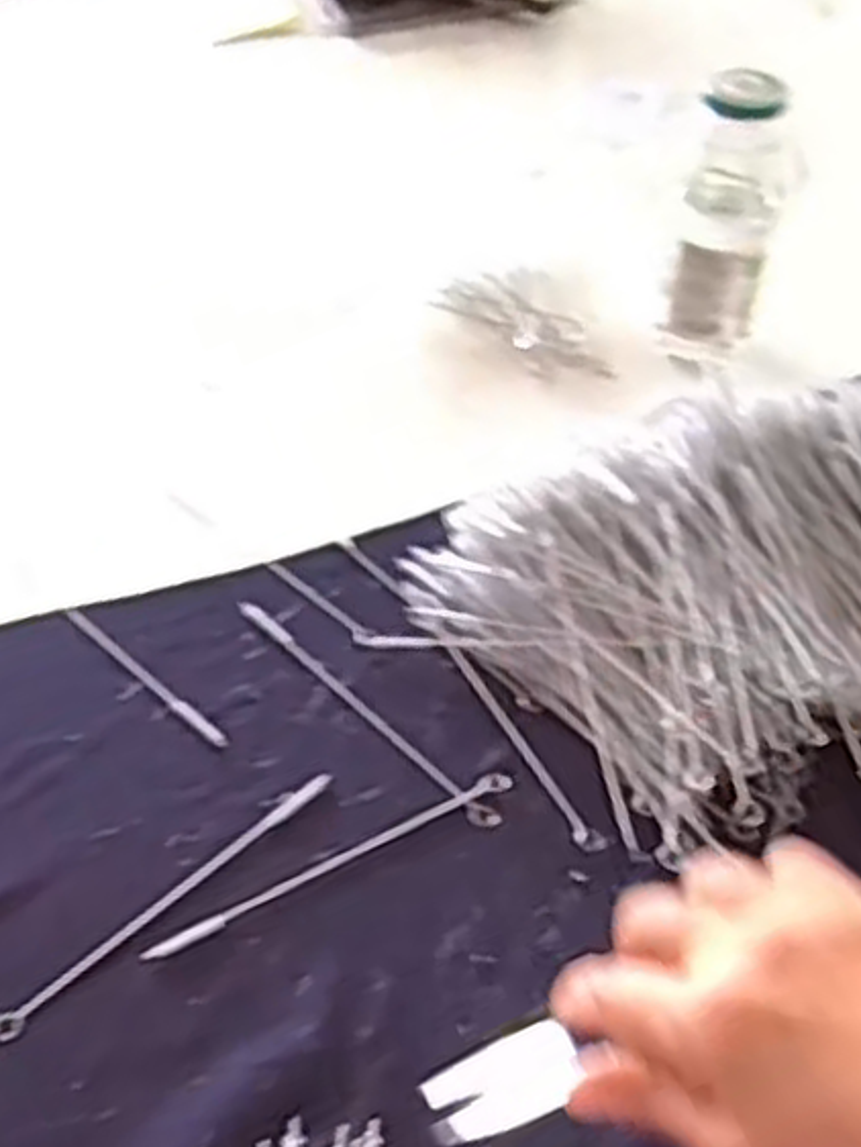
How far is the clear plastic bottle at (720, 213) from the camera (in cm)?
81.2
